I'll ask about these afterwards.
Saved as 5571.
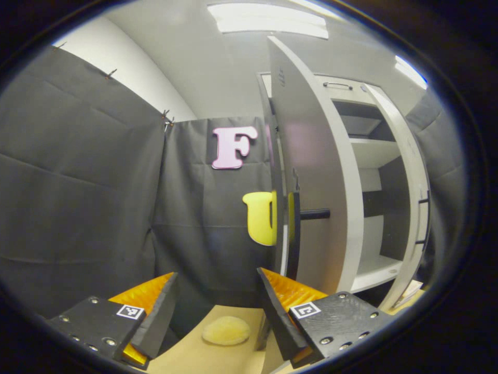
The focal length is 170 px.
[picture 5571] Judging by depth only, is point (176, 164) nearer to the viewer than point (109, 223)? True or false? False.
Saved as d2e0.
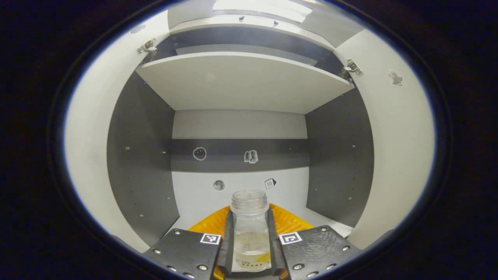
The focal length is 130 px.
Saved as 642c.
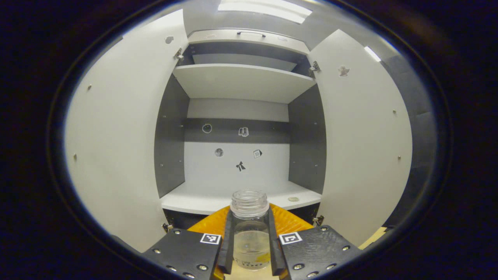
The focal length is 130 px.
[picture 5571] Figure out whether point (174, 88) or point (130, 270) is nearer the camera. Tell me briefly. Point (130, 270) is nearer the lens.
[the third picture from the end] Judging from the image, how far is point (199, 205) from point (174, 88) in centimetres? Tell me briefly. Around 213.5 centimeters, point to point.
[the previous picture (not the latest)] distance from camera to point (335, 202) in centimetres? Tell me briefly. It's roughly 27.7 centimeters from the lens.
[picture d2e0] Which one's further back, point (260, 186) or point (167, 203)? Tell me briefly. Farther: point (260, 186)
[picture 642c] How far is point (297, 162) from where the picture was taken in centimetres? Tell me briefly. 52.7 centimeters.
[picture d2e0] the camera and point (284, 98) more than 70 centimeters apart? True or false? False.
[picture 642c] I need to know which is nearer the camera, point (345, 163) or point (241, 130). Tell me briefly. Point (345, 163) is nearer.
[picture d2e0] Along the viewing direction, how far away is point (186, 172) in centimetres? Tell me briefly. Estimated at 36.6 centimeters.
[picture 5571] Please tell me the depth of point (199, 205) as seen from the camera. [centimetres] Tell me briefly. Its depth is about 88.1 centimeters.
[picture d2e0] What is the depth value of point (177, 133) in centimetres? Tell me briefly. Roughly 38.1 centimeters from the viewpoint.
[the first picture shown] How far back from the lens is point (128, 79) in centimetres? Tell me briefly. Looks like 93.1 centimeters.
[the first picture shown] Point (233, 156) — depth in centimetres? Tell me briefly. Estimated at 97.9 centimeters.
